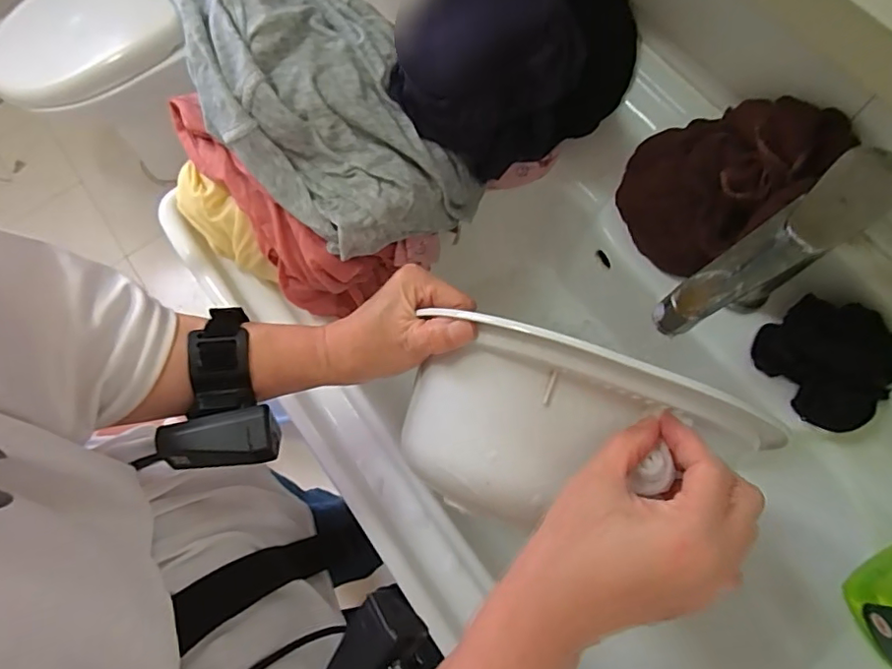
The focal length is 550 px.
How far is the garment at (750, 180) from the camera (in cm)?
46.2
